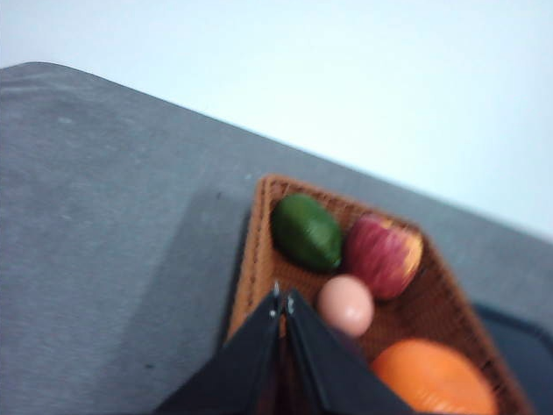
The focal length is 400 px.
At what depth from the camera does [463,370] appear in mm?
243

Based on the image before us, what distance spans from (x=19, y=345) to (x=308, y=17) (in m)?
0.581

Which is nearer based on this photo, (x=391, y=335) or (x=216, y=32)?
(x=391, y=335)

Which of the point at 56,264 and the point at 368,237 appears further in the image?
the point at 368,237

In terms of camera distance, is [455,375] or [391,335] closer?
[455,375]

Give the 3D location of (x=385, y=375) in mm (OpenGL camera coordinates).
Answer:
(65, -101, -239)

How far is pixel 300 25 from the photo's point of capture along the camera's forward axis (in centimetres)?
63.4

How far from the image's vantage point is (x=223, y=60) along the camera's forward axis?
66.3 cm

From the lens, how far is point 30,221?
1.071 feet

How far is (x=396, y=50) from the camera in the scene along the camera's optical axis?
0.648 metres

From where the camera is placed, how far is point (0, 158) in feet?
1.266

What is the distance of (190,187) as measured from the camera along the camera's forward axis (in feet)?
1.540

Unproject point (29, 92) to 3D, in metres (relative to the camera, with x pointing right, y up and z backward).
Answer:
(-0.325, 0.151, -0.535)

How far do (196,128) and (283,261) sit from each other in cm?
34.4

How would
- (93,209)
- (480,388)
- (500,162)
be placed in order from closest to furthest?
(480,388) < (93,209) < (500,162)

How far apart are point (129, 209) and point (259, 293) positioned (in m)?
0.194

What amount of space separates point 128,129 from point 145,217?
0.686ft

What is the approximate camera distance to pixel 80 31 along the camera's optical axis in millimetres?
646

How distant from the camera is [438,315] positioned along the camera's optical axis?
1.123 feet

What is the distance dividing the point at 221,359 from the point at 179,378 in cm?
19.0

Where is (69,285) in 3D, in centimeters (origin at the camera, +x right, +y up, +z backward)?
(-14.5, -5.5, -28.6)

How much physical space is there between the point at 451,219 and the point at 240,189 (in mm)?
418

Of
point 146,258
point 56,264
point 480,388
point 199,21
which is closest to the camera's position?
point 480,388
